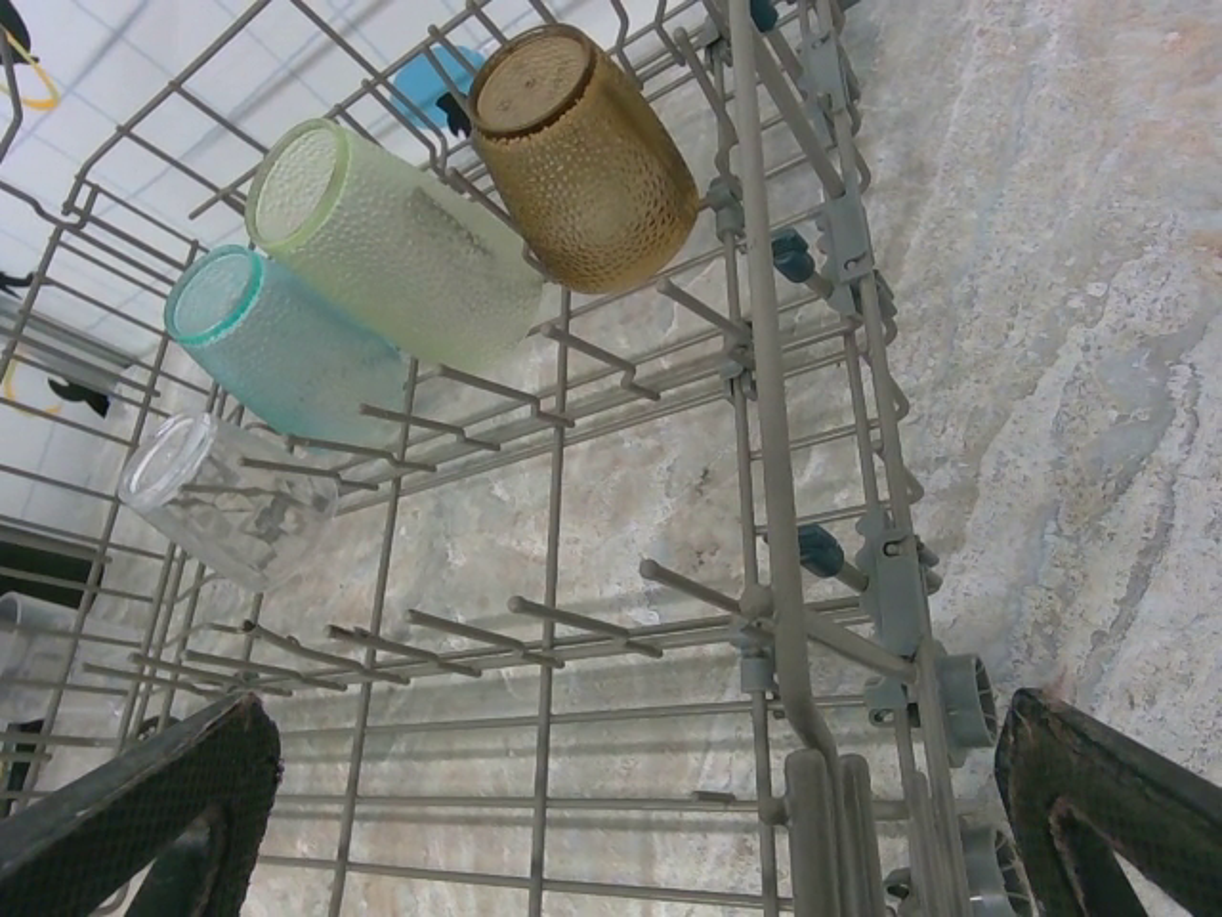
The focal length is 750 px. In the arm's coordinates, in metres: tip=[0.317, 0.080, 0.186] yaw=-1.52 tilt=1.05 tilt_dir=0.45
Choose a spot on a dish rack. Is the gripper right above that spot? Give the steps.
Dish rack: pixel (770, 367)
Where the gripper would land: (961, 794)
Error right in the image ≈ 0.018 m (as if seen from straight overhead; perspective puts the point's pixel left of the landing spot)
Error up in the image ≈ 0.057 m
Image right, in the arm's axes = (cos(yaw), sin(yaw)) = (cos(-1.52), sin(-1.52)) = (0.051, -0.999)
Image up, in the arm's axes = (-sin(yaw), cos(yaw)) = (0.999, 0.051)
Move = error right * image right + error up * image up = 0.018 * (0.051, -0.999) + 0.057 * (0.999, 0.051) = (0.058, -0.015) m
Goal = tip + move = (0.317, 0.080) + (0.058, -0.015) = (0.375, 0.065) m
Length of the move = sqrt(0.058^2 + (-0.015)^2) = 0.060 m
Lined up (within 0.02 m)? 0.060 >= 0.02, so no
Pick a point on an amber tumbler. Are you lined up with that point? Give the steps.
Amber tumbler: pixel (596, 186)
Where the gripper would land: (961, 794)
Error right in the image ≈ -0.062 m
Error up in the image ≈ 0.197 m
Image right, in the arm's axes = (cos(yaw), sin(yaw)) = (cos(-1.52), sin(-1.52)) = (0.051, -0.999)
Image up, in the arm's axes = (-sin(yaw), cos(yaw)) = (0.999, 0.051)
Move = error right * image right + error up * image up = -0.062 * (0.051, -0.999) + 0.197 * (0.999, 0.051) = (0.194, 0.072) m
Goal = tip + move = (0.317, 0.080) + (0.194, 0.072) = (0.511, 0.152) m
Length of the move = sqrt(0.194^2 + 0.072^2) = 0.207 m
Lined up (within 0.02 m)? 0.207 >= 0.02, so no
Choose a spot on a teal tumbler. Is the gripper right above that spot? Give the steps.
Teal tumbler: pixel (249, 319)
Where the gripper would land: (961, 794)
Error right in the image ≈ -0.232 m
Error up in the image ≈ 0.193 m
Image right, in the arm's axes = (cos(yaw), sin(yaw)) = (cos(-1.52), sin(-1.52)) = (0.051, -0.999)
Image up, in the arm's axes = (-sin(yaw), cos(yaw)) = (0.999, 0.051)
Move = error right * image right + error up * image up = -0.232 * (0.051, -0.999) + 0.193 * (0.999, 0.051) = (0.181, 0.242) m
Goal = tip + move = (0.317, 0.080) + (0.181, 0.242) = (0.498, 0.322) m
Length of the move = sqrt(0.181^2 + 0.242^2) = 0.302 m
Lined up (within 0.02 m)? 0.302 >= 0.02, so no
